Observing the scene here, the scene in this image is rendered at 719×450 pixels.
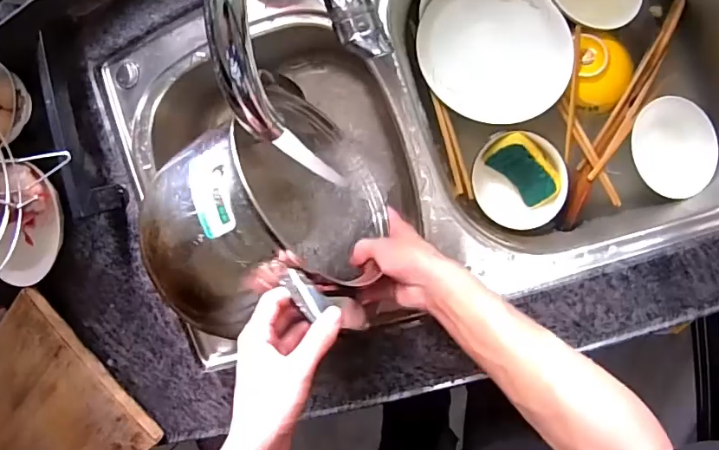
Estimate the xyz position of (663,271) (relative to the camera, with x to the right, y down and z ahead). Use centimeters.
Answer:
(33.8, 4.0, 52.4)

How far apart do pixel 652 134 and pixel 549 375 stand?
0.41 m

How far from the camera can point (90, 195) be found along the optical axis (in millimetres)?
552

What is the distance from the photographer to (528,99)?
65.3cm

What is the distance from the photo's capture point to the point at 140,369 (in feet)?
2.14

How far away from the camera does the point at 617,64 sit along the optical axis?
0.63m

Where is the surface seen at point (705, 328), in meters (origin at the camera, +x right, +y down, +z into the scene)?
(0.981, 0.251, 1.257)

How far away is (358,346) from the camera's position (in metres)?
0.59

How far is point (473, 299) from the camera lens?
0.46 m

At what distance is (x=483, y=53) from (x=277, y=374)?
18.99 inches

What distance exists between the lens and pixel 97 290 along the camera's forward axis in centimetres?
64.9

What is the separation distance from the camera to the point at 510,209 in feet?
2.23

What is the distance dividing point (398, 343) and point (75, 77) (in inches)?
20.77

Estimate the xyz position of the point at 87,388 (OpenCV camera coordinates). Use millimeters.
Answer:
(-361, 210, 621)

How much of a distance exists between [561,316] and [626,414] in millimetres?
214

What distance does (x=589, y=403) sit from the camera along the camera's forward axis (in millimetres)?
356
